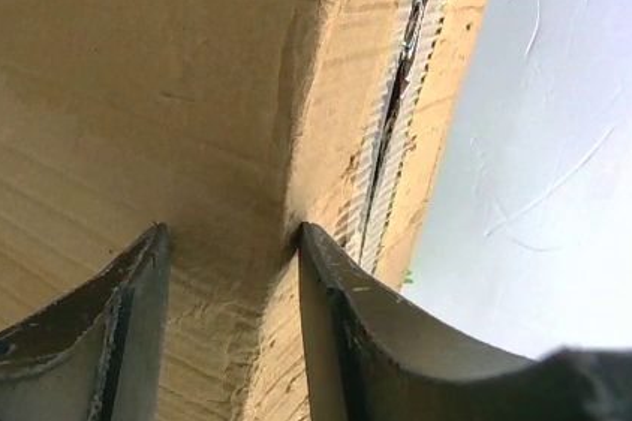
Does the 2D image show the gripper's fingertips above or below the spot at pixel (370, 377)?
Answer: above
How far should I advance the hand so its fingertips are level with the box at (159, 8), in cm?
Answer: 3.4 centimetres
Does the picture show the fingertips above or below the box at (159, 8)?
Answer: below
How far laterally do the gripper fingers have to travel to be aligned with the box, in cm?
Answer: left: 1.6 centimetres
